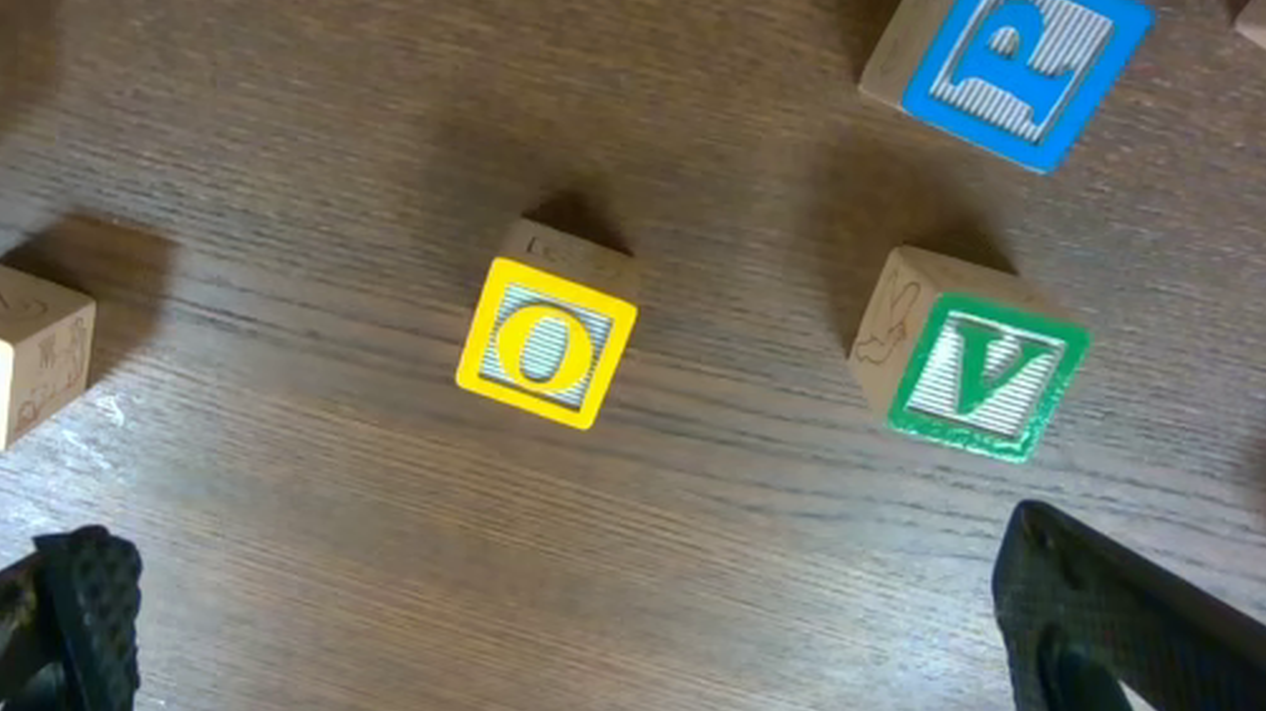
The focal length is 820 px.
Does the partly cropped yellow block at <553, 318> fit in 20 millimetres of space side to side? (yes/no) no
